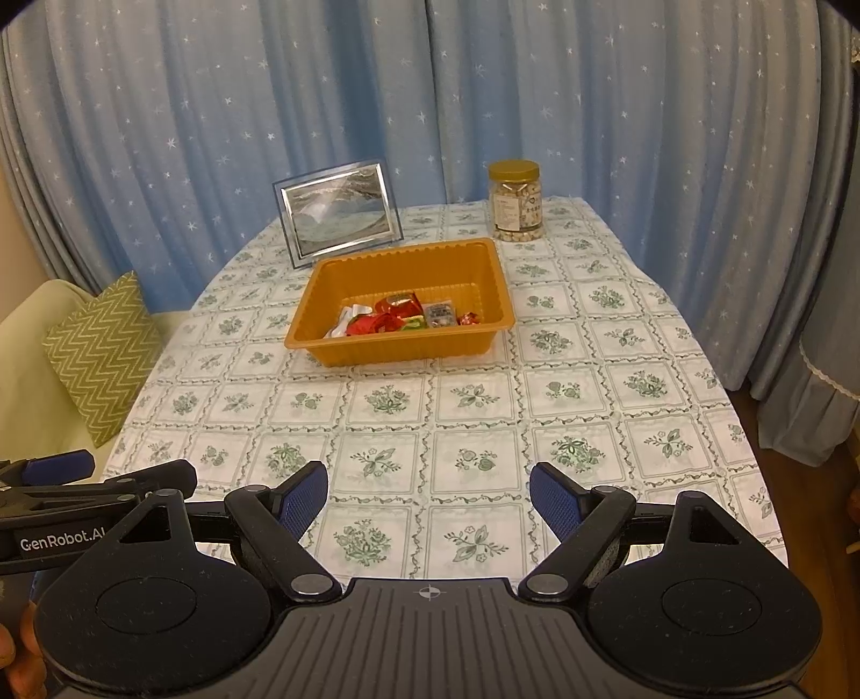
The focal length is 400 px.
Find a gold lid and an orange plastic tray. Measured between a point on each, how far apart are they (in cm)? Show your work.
Gold lid: pixel (503, 171), depth ≈ 63.2 cm
Orange plastic tray: pixel (461, 272), depth ≈ 59.1 cm
Gap across the image ≈ 21.7 cm
Depth gap = 63.2 − 59.1 = 4.1 cm
Straight-line distance = √(gap across the image² + depth gap²) = √(21.7² + 4.1²) = 22.1 cm
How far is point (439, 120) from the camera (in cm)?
77.8
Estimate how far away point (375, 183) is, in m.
0.686
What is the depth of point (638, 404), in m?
0.394
